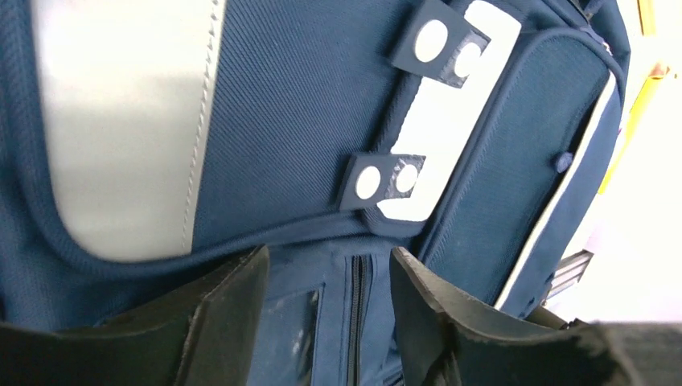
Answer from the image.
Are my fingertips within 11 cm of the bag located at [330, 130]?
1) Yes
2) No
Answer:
1
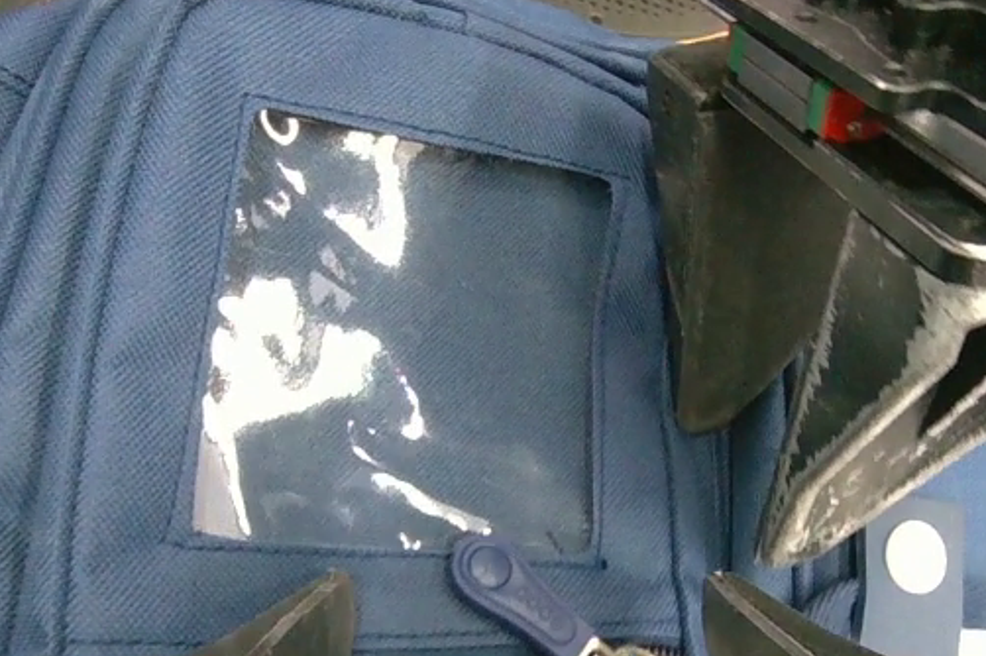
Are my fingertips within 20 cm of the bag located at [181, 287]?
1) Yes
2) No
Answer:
1
